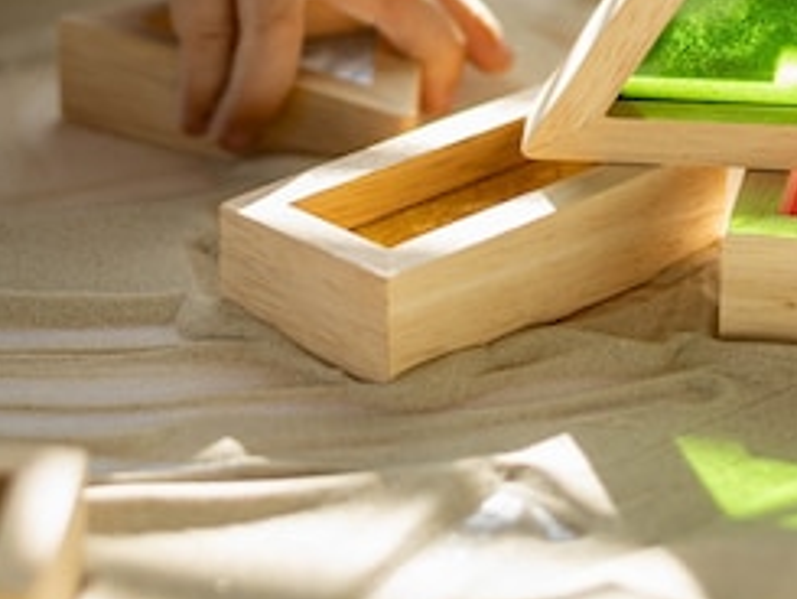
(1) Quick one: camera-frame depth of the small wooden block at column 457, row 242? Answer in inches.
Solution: That's 35.1 in.
